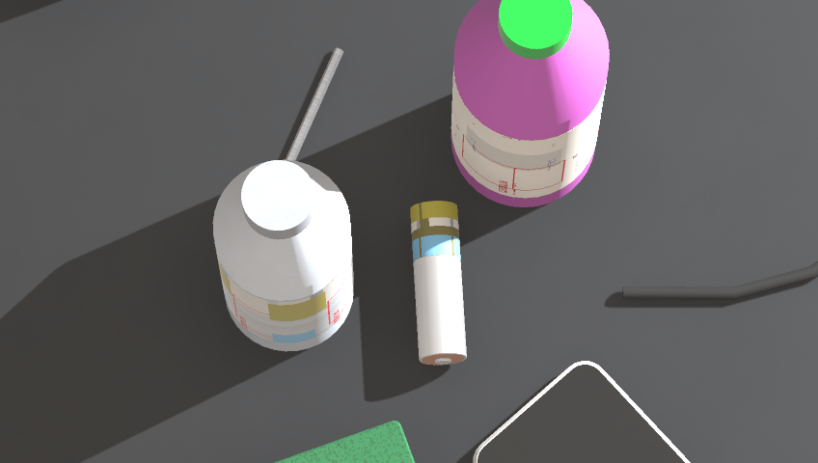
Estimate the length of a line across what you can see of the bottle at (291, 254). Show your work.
Physical size: about 5.6 cm
Edges: (218, 259), (351, 251)
Apparent size = sqrt((351 - 218)^2 + (259 - 251)^2) = 133 px
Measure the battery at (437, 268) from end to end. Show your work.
Physical size: about 7.3 cm
Edges: (433, 200), (443, 363)
Apparent size = sqrt((443 - 433)^2 + (363 - 200)^2) = 163 px
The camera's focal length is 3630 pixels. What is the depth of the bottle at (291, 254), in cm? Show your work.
Distance = focal length * physical size / apparent size = 3630 * 5.6 / 133 = 152.8 cm
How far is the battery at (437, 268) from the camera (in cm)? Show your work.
Distance = focal length * physical size / apparent size = 3630 * 7.3 / 163 = 162.6 cm
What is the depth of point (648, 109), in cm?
163.7
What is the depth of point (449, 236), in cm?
160.0
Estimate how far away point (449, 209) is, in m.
1.605
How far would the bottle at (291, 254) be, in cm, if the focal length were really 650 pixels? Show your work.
Distance = focal length * physical size / apparent size = 650 * 5.6 / 133 = 27.4 cm
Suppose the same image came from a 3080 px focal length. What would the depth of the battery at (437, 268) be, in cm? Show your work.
Distance = focal length * physical size / apparent size = 3080 * 7.3 / 163 = 137.9 cm
